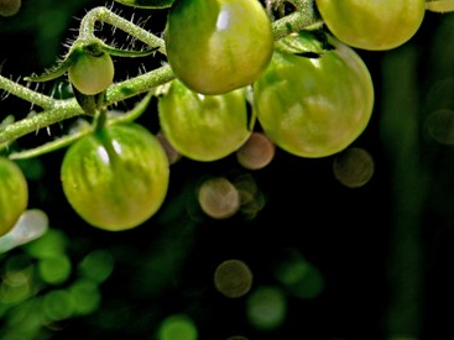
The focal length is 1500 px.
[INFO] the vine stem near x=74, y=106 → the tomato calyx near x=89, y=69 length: 2 centimetres
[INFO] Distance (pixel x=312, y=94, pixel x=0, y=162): 7 centimetres
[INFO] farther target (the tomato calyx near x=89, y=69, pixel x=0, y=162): Pixel x=0, y=162
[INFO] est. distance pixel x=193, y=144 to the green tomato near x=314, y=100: 3 centimetres
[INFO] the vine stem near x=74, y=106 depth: 29 centimetres
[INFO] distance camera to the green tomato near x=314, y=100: 28 centimetres
